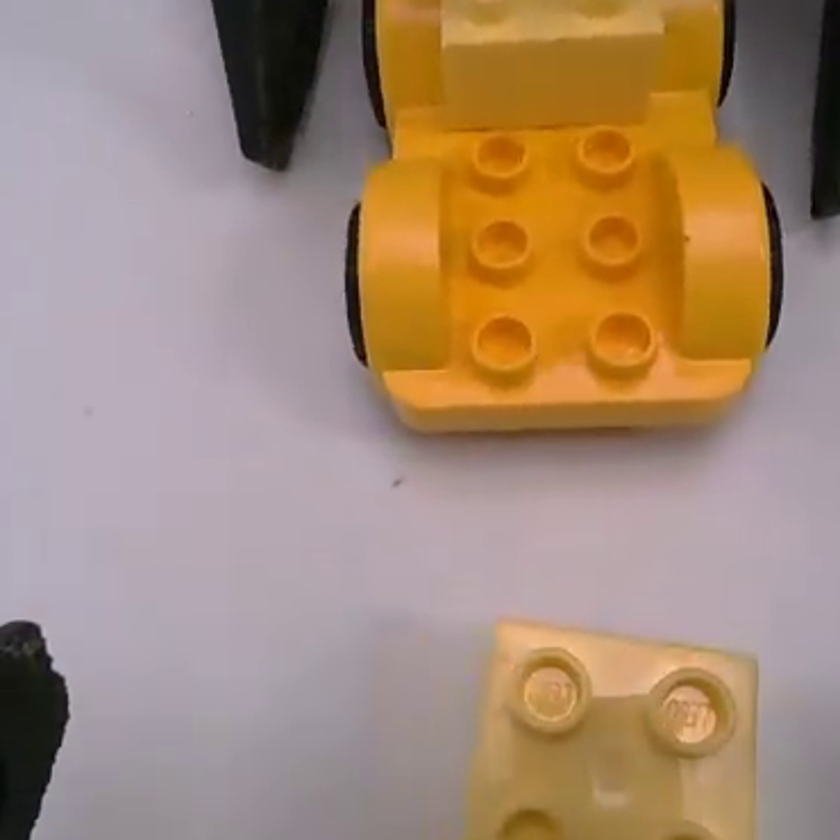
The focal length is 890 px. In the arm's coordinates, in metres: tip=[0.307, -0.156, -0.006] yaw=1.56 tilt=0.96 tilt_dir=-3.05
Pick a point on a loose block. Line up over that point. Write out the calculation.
Loose block: pixel (618, 782)
Where the gripper would land: (487, 693)
Error right in the picture ≈ 0.014 m
Error up in the picture ≈ -0.010 m
Picture right, in the arm's axes = (cos(yaw), sin(yaw)) = (cos(1.56), sin(1.56)) = (0.011, 1.000)
Picture up, in the arm's axes = (-sin(yaw), cos(yaw)) = (-1.000, 0.011)
Move = error right × picture right + error up × picture up = 0.014 × (0.011, 1.000) + (-0.010) × (-1.000, 0.011) = (0.010, 0.014) m
Target = tip + move = (0.307, -0.156) + (0.010, 0.014) = (0.317, -0.142) m
Length of the move = √(0.010² + 0.014²) = 0.017 m
Lined up to begin with (within 0.02 m)? 0.017 < 0.02, so yes
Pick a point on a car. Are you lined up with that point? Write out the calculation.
Car: pixel (559, 289)
Where the gripper would land: (487, 693)
Error right in the picture ≈ 0.011 m
Error up in the picture ≈ 0.054 m
Picture right, in the arm's axes = (cos(yaw), sin(yaw)) = (cos(1.56), sin(1.56)) = (0.011, 1.000)
Picture up, in the arm's axes = (-sin(yaw), cos(yaw)) = (-1.000, 0.011)
Move = error right × picture right + error up × picture up = 0.011 × (0.011, 1.000) + 0.054 × (-1.000, 0.011) = (-0.054, 0.012) m
Target = tip + move = (0.307, -0.156) + (-0.054, 0.012) = (0.253, -0.144) m
Length of the move = √((-0.054)² + 0.012²) = 0.055 m
Lined up (within 0.02 m)? 0.055 ≥ 0.02, so no
